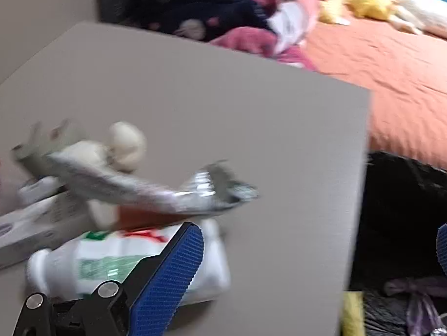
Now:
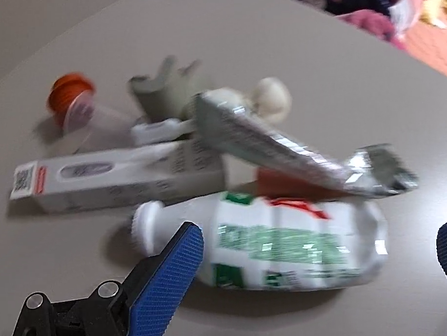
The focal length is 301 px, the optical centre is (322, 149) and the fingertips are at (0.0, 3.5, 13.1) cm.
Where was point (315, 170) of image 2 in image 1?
[146, 200]
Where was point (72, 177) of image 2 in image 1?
out of view
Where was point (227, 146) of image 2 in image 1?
[82, 192]
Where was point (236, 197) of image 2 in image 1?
[95, 235]
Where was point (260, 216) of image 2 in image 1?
[111, 248]
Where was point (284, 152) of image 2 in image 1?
[115, 188]
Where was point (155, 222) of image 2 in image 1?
[43, 266]
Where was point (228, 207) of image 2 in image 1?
[86, 244]
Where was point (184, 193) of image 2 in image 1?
[65, 238]
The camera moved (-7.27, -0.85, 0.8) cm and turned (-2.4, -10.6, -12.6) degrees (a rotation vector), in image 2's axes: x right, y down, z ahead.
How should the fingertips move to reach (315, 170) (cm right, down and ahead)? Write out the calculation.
Same point in image 1: (146, 200)
Lens distortion: too large to triangulate
Estimated depth ≈ 16.5 cm
Right of the camera = (x - centre x) * depth / focal length = (315 - 322) * 16.5 / 301 = -0.4 cm
Down from the camera = (y - centre y) * depth / focal length = (170 - 149) * 16.5 / 301 = 1.2 cm
Offset = (right, down, depth) - fingertips = (-0.4, 1.2, 16.5) - (0.0, 3.5, 13.1) = (-0.4, -2.3, 3.4) cm
Is that point where the fingertips would close? no
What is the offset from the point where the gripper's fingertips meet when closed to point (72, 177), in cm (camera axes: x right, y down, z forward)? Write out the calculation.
Same point in image 1: out of view, so can't triangulate
Estimated depth ≈ 14.1 cm
Right of the camera ≈ -15.8 cm
Down from the camera ≈ 1.8 cm
Offset = (right, down, depth) - fingertips = (-15.8, 1.8, 14.1) - (0.0, 3.5, 13.1) = (-15.8, -1.7, 1.0) cm
Is that point where the fingertips would close? no
